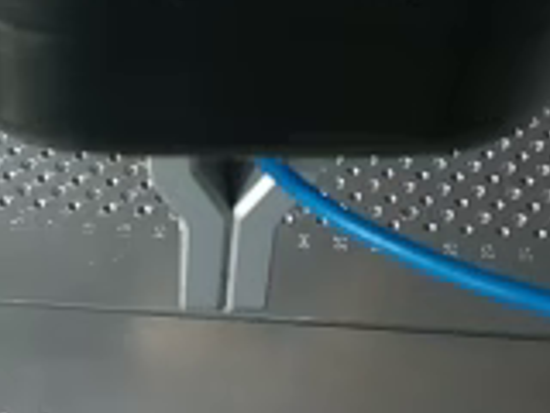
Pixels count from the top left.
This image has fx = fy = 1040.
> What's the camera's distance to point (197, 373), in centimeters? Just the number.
51.5
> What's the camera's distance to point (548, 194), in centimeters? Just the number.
62.5
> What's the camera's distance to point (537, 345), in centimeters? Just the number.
55.2
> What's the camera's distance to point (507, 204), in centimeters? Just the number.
61.6
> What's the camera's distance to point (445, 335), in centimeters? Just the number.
54.8
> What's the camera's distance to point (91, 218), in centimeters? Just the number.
57.4
